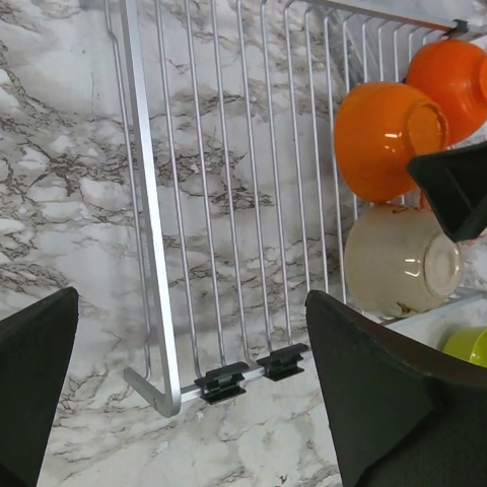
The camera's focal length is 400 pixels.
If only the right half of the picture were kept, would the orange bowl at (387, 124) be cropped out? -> No
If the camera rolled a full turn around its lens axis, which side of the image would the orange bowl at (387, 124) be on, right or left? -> Right
